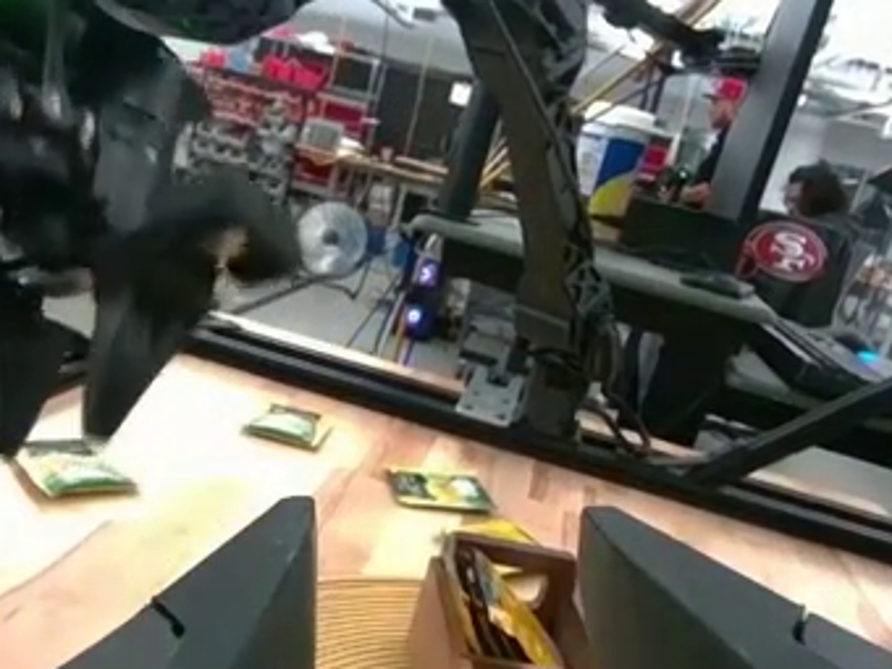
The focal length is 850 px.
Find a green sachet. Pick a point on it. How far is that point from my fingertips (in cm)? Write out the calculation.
Where the fingertips would meet: at (461, 539), depth ≈ 11.0 cm
Green sachet: at (64, 465), depth ≈ 51.7 cm
Ahead = object depth - fingertip depth = 51.7 - 11.0 = 40.7 cm
Right of the fingertips ≈ -20.4 cm
Down from the fingertips ≈ 2.7 cm
Distance = √(ahead² + right² + down²) = √(40.7² + (-20.4)² + 2.7²) = 45.6 cm
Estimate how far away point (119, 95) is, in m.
0.343
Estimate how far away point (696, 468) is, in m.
0.727
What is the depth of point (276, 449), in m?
0.606
